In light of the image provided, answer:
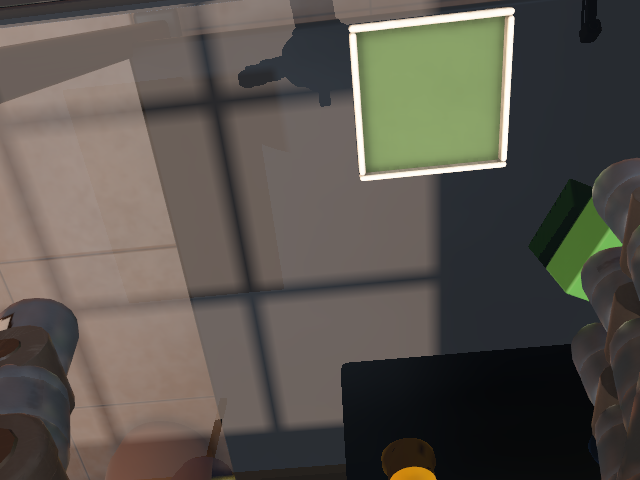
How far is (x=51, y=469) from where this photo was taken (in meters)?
0.085

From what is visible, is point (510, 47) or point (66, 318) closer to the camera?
point (66, 318)

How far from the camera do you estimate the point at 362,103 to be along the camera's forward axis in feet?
1.060

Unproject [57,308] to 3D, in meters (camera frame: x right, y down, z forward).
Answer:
(-0.068, 0.018, 0.132)

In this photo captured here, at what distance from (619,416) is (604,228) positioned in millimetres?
254

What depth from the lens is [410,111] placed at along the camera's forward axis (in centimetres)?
32.5

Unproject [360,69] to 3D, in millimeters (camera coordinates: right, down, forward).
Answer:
(25, -104, 314)

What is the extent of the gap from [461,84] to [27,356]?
28.4 centimetres

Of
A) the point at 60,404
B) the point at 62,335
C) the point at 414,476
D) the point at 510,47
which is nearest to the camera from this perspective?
the point at 60,404

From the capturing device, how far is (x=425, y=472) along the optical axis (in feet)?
1.520

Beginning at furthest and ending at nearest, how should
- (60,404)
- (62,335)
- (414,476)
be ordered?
(414,476) → (62,335) → (60,404)

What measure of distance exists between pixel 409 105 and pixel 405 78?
0.017 m

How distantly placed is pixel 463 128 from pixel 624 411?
263 millimetres

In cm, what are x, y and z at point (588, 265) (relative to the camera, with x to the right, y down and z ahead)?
(6.8, 0.6, 12.9)

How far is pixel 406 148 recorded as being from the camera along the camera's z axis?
336mm

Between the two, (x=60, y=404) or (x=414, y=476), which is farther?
(x=414, y=476)

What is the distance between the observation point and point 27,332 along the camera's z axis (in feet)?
0.385

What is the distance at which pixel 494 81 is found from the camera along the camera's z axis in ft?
1.041

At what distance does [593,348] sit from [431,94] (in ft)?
0.731

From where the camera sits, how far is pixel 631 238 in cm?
9.6

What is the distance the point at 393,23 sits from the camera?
297mm

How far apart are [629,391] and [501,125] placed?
0.860 feet

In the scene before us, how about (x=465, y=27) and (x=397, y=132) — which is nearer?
(x=465, y=27)
